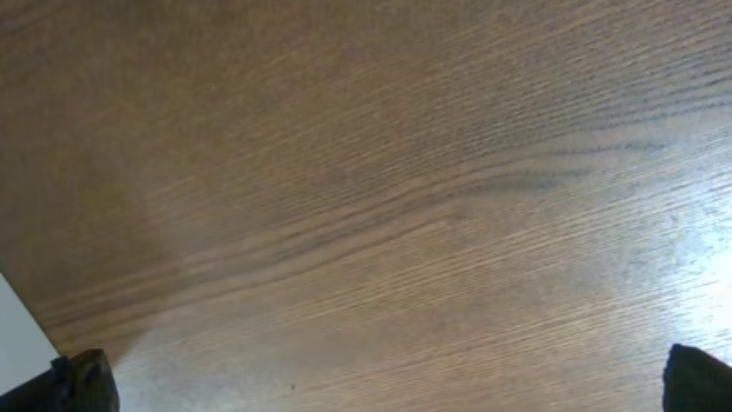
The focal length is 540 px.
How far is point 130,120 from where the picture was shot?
274 mm

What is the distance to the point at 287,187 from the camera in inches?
10.83

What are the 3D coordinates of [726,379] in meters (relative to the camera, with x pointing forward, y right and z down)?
(0.079, 0.053, 0.026)

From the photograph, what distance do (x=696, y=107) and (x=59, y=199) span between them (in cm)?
32.2

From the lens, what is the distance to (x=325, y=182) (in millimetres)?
271

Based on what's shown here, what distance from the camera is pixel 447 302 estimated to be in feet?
0.935

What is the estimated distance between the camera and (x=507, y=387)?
299 mm

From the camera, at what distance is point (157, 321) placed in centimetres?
31.8

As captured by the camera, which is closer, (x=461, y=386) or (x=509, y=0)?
(x=509, y=0)

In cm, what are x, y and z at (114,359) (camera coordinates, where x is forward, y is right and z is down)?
(33.3, -15.2, 9.3)

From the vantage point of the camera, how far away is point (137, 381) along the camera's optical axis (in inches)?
13.24

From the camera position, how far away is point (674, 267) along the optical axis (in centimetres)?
25.9

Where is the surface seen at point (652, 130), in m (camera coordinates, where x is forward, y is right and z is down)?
(0.238, 0.129, -0.034)

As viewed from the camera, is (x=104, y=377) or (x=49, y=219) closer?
(x=104, y=377)

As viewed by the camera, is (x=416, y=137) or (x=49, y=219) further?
(x=49, y=219)

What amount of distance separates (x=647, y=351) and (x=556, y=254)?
7.3cm

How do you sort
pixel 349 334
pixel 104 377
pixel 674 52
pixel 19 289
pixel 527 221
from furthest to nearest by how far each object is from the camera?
1. pixel 19 289
2. pixel 349 334
3. pixel 527 221
4. pixel 674 52
5. pixel 104 377

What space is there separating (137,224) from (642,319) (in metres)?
0.269

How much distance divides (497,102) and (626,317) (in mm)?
129

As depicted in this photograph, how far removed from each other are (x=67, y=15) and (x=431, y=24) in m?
0.176

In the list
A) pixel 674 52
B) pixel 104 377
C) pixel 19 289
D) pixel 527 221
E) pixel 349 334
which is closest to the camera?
pixel 104 377

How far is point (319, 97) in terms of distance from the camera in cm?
25.5

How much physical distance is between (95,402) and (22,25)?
246mm
